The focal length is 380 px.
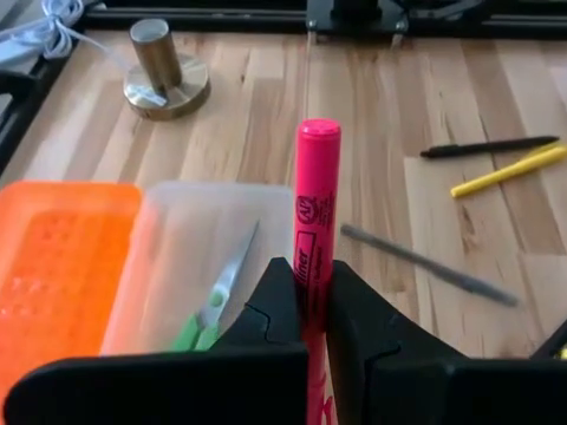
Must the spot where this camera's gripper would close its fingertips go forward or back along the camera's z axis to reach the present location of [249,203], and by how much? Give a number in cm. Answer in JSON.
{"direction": "forward", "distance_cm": 22.9}

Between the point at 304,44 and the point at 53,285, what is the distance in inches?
15.47

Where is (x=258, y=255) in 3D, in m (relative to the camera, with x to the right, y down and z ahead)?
(-0.022, 0.037, 0.331)

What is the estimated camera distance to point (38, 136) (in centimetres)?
41.9

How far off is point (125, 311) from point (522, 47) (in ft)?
1.775

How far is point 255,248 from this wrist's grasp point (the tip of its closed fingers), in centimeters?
22.8

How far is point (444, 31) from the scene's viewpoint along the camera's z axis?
1.594 feet

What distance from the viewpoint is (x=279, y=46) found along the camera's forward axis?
1.609 feet

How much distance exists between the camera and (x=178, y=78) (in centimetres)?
42.8

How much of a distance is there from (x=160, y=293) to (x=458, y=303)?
243 mm

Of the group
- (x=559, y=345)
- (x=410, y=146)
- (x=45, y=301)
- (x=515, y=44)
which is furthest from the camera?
(x=515, y=44)

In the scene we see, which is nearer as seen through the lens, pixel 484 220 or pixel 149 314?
pixel 149 314

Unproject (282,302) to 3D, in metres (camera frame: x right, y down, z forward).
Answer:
(0.000, 0.018, 0.078)

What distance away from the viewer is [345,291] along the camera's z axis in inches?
3.36

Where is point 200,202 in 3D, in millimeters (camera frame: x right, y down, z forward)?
(-75, -9, 345)

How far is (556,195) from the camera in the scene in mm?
357

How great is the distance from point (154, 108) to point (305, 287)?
37.7 centimetres

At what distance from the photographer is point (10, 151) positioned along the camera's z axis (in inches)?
15.79

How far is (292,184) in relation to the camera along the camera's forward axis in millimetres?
373

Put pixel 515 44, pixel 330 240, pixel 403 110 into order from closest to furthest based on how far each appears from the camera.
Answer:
pixel 330 240 < pixel 403 110 < pixel 515 44

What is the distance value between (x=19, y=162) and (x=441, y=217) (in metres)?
0.427

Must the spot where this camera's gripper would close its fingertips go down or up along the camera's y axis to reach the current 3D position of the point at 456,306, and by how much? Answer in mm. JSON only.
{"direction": "down", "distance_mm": 55}

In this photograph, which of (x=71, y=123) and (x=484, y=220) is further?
(x=71, y=123)

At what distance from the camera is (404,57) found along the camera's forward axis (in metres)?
0.472

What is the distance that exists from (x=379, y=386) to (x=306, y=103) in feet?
1.322

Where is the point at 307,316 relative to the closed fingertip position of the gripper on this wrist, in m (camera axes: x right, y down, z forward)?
(-0.005, 0.005, -0.016)
